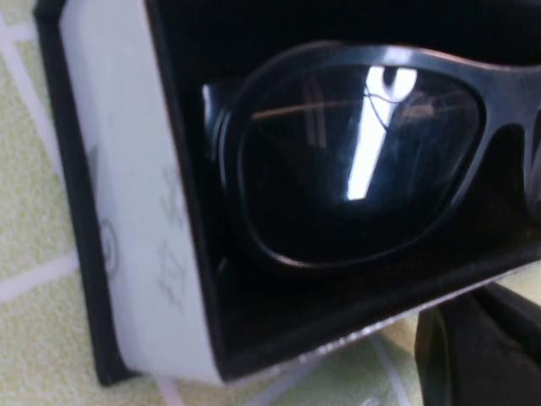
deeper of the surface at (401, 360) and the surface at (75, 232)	the surface at (401, 360)
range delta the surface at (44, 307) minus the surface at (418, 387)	-43 mm
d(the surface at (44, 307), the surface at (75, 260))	8 mm
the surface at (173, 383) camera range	88 mm
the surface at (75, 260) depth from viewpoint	81 mm
